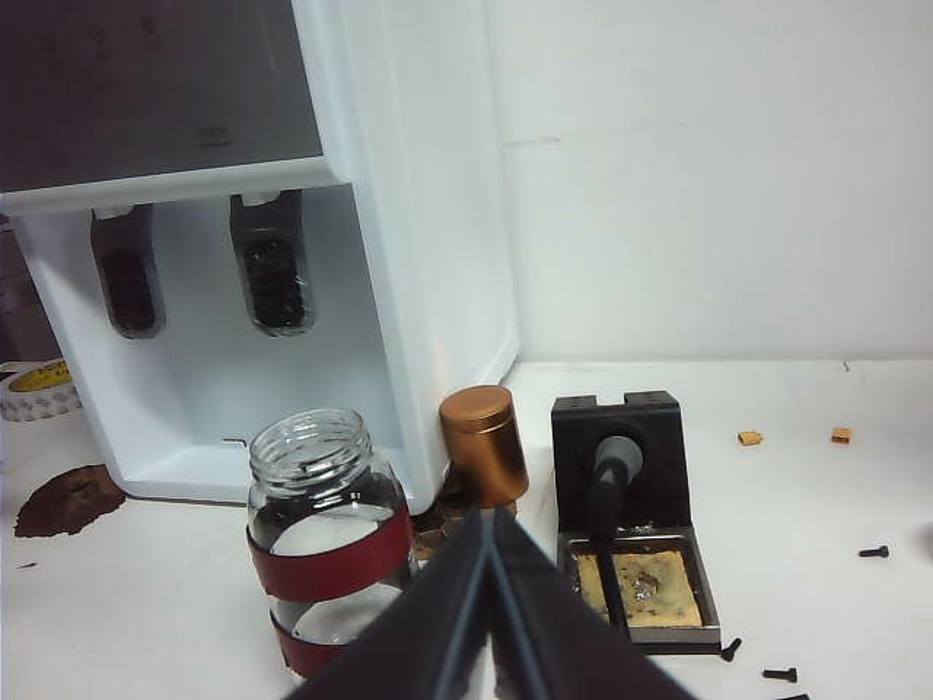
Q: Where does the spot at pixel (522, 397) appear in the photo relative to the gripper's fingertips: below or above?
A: above
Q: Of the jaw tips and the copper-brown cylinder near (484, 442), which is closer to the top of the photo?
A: the copper-brown cylinder near (484, 442)
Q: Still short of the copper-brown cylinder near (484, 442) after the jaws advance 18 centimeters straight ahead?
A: yes
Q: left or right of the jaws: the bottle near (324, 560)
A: left
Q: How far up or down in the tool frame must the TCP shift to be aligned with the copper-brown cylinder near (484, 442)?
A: down: 0.181 meters
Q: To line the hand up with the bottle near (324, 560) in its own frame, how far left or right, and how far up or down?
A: left: 0.050 meters, then down: 0.116 meters
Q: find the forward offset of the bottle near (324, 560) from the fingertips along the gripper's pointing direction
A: approx. 0.107 meters
